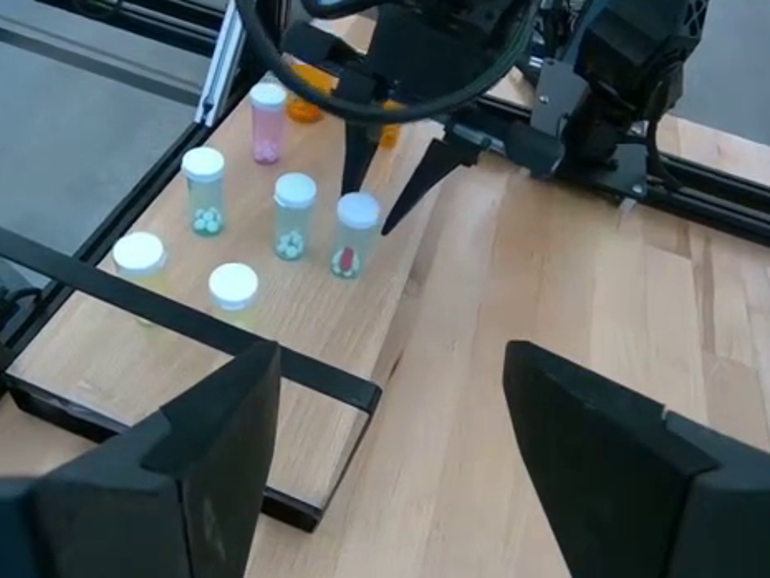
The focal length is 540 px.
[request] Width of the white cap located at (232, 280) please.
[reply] Maybe 2.5 centimetres.
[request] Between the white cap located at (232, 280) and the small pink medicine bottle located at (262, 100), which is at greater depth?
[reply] The small pink medicine bottle is the farther one.
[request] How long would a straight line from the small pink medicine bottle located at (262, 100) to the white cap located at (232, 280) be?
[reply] I'd say 16.7 centimetres.
